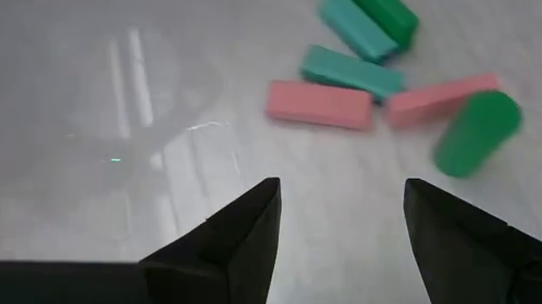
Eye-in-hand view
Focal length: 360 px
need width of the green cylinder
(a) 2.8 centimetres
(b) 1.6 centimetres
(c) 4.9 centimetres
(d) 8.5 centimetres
a

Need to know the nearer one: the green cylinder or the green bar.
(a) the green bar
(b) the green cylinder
b

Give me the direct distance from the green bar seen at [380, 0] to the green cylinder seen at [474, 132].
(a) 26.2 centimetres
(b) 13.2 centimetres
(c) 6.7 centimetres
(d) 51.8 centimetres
b

